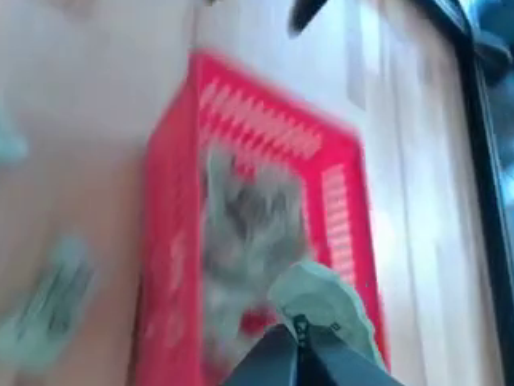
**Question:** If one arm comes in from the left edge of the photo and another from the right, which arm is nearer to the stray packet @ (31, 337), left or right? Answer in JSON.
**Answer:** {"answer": "left"}

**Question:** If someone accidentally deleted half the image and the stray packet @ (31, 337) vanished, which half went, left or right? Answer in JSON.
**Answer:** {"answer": "left"}

